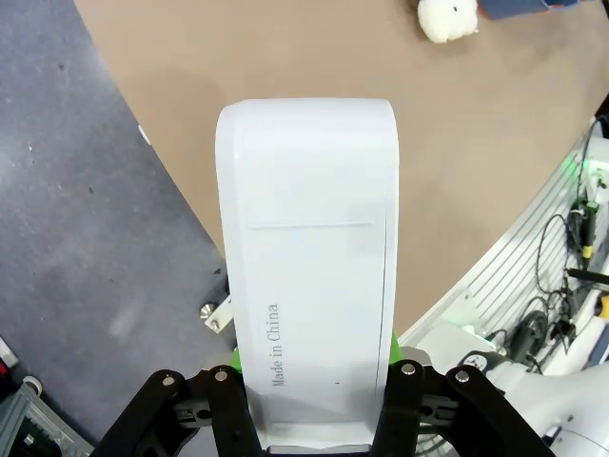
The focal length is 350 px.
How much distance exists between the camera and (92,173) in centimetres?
97.5

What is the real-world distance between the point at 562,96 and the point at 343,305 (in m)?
0.60

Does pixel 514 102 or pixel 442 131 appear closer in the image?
pixel 442 131

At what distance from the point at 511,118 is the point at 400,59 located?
0.19 m

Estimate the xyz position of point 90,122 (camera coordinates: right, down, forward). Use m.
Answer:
(-0.697, -0.364, 0.939)

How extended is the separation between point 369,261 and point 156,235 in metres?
1.12

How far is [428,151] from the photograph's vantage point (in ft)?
1.08

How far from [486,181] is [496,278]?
34.5 centimetres

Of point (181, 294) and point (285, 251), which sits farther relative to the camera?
point (181, 294)

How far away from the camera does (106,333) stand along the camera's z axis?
106.6cm

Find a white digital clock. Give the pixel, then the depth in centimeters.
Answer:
(304, 239), 9.0 centimeters

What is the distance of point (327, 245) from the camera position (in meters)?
0.09

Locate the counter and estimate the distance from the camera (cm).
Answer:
(286, 57), 25.9 cm

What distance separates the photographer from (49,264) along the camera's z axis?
953 millimetres

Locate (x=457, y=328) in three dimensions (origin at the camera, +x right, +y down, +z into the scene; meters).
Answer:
(0.282, 0.175, 0.576)

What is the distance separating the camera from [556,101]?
42.4cm

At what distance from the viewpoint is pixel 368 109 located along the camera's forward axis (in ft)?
0.28

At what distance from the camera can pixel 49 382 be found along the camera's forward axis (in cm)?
98.8

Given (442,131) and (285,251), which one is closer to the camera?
(285,251)
